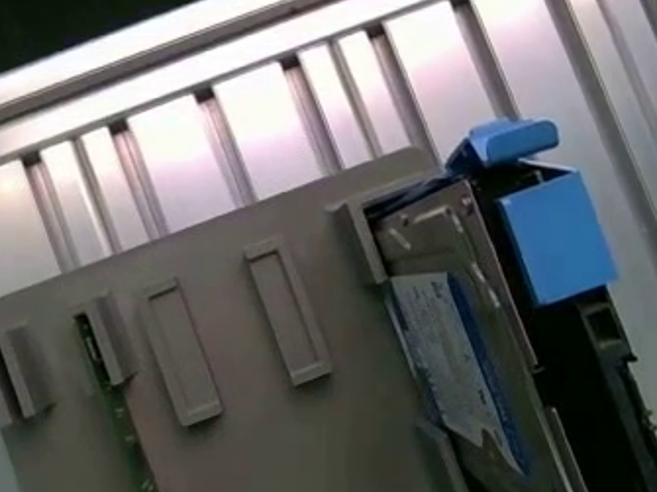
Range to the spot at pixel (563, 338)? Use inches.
Looks like 7.2in.

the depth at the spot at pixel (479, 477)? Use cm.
Looks like 27.3cm.

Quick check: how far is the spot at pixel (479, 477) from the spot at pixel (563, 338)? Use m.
Estimated: 0.108m.

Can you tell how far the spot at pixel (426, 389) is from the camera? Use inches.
It's 11.9in away.

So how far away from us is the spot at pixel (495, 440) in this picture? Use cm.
I'd estimate 23.5cm.

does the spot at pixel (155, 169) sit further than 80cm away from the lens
No

